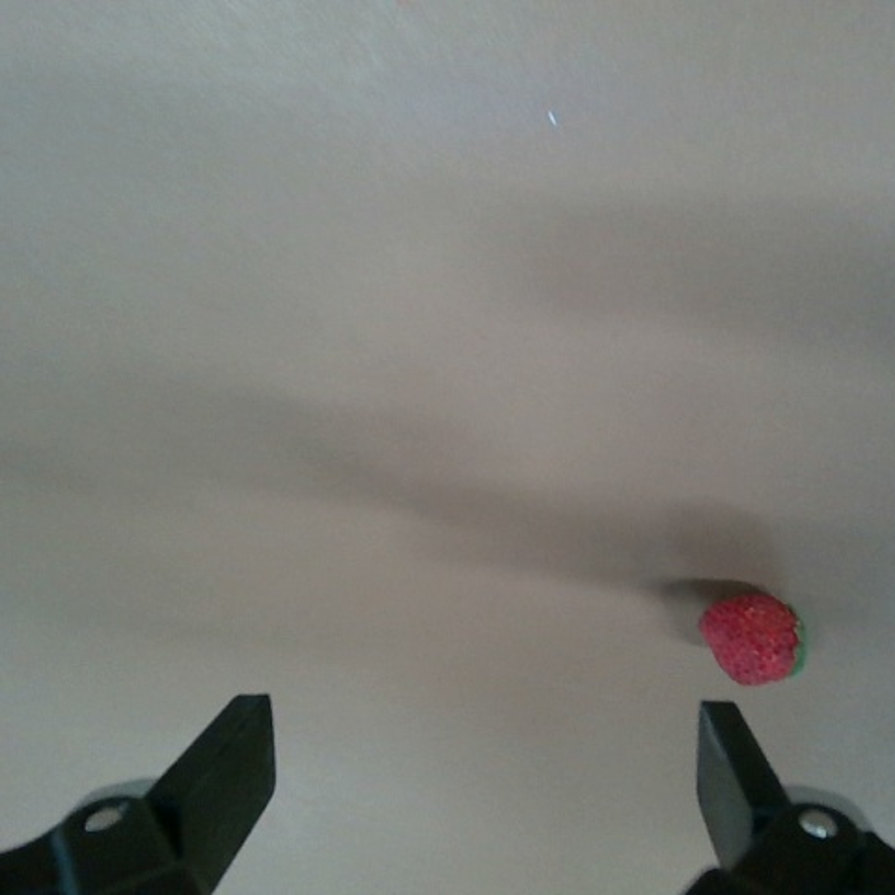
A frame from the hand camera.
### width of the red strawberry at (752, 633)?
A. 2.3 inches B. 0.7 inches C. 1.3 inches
C

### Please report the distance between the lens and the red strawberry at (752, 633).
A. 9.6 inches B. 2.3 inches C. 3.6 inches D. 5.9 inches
A

